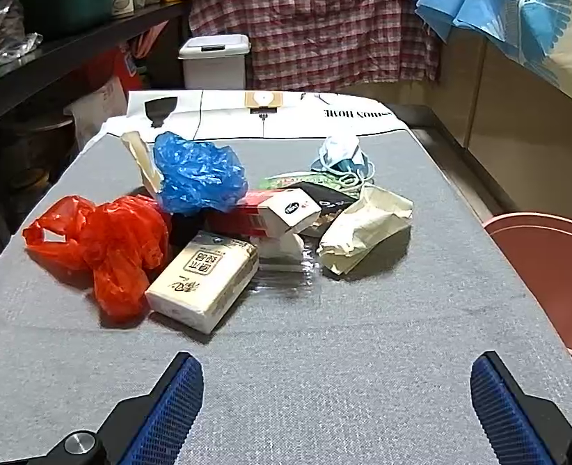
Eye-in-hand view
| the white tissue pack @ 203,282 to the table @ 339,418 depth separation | 2.4 inches. |
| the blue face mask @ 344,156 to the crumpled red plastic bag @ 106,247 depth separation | 6.7 inches. |
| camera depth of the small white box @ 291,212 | 12.0 inches. |
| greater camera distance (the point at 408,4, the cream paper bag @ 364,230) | The point at 408,4. |
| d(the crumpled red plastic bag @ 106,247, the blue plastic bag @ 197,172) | 3.4 inches. |
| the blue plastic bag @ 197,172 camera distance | 12.4 inches. |
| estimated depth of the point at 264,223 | 12.4 inches. |
